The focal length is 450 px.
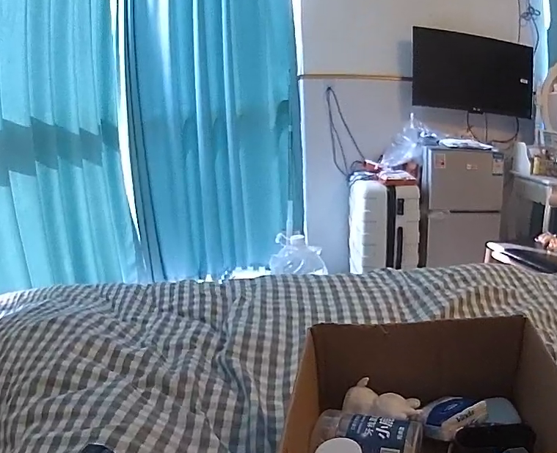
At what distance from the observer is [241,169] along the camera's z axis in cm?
246.6

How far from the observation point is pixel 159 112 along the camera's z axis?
91.54 inches

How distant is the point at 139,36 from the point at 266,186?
3.651 feet

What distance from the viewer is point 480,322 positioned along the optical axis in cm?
39.1

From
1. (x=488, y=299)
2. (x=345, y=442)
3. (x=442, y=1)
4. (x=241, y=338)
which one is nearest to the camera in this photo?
(x=345, y=442)

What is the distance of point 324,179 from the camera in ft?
7.890

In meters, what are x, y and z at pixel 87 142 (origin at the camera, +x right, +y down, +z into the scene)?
(-0.789, -0.381, 1.756)

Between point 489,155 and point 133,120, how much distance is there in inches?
70.76

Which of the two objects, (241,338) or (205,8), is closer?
(241,338)

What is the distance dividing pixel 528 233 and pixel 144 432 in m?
2.488

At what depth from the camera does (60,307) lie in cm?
65.5

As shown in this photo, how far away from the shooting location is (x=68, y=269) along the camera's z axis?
1536mm

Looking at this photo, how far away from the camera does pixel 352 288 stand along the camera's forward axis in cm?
70.8

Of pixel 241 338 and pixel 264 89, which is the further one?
pixel 264 89

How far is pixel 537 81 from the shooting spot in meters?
2.255

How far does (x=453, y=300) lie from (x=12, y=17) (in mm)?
1430

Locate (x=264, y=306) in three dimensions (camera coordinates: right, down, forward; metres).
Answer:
(-0.021, 0.118, 0.660)

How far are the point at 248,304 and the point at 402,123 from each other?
1.909m

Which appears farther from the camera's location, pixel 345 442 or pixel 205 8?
pixel 205 8

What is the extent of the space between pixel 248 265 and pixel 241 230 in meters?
0.202

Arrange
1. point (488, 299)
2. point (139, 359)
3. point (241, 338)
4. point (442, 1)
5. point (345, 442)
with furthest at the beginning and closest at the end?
1. point (442, 1)
2. point (488, 299)
3. point (241, 338)
4. point (139, 359)
5. point (345, 442)

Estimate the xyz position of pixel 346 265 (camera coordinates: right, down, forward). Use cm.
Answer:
(37.3, 21.3, 248.0)

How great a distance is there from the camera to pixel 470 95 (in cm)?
223.6
